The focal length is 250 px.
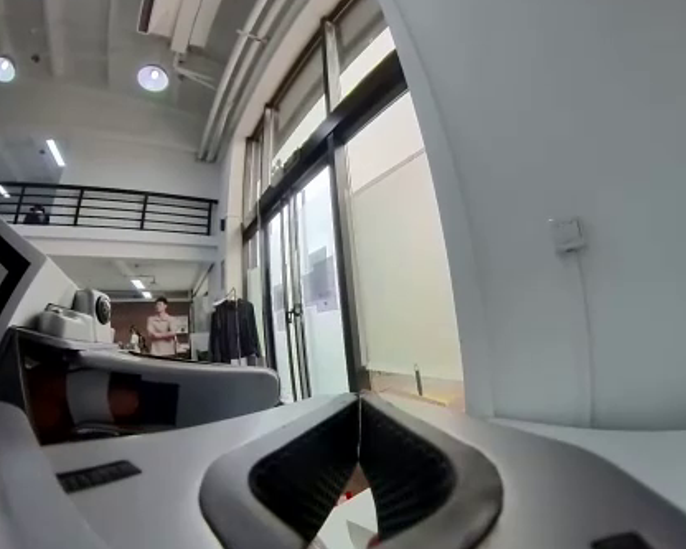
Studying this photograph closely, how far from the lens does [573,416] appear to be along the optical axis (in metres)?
0.449

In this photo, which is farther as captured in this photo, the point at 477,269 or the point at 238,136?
the point at 238,136

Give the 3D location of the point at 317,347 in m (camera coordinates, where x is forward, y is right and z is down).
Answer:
(2.053, -0.218, 0.611)

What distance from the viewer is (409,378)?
4.331 feet

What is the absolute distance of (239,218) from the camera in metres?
3.932

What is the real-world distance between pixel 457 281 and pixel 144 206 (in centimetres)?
518.7

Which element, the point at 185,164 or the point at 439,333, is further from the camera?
the point at 185,164

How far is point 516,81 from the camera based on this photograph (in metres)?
0.565

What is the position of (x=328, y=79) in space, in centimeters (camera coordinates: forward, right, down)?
(195.4, -15.1, -180.2)

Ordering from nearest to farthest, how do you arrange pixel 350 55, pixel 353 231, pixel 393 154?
1. pixel 393 154
2. pixel 353 231
3. pixel 350 55

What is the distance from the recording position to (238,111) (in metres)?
3.740

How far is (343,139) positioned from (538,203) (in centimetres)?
168.1

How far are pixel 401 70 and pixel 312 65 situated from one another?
6.674 feet

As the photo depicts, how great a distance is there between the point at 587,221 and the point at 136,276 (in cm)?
652.1

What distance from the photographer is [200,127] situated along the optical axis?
4396mm

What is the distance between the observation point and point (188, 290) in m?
5.137

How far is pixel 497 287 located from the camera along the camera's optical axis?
0.660m

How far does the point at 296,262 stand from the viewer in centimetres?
238.1

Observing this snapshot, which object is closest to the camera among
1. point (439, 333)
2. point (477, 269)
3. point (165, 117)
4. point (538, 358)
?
point (538, 358)

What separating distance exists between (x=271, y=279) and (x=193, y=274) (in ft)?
10.064

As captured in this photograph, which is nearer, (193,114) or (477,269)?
(477,269)

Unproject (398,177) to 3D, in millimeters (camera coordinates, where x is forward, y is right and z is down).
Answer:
(1424, 331, -592)

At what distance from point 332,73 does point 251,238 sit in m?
2.534
